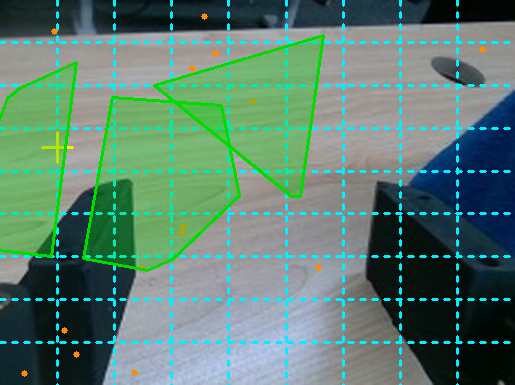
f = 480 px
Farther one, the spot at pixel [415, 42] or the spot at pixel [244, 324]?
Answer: The farther one is the spot at pixel [415, 42].
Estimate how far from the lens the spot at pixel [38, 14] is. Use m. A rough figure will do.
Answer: Close to 1.56 m.
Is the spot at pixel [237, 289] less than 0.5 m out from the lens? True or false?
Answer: true
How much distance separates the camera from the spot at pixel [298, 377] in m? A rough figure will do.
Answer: It's roughly 0.20 m from the lens.
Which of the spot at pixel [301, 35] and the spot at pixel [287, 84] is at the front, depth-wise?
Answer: The spot at pixel [287, 84] sits closer.
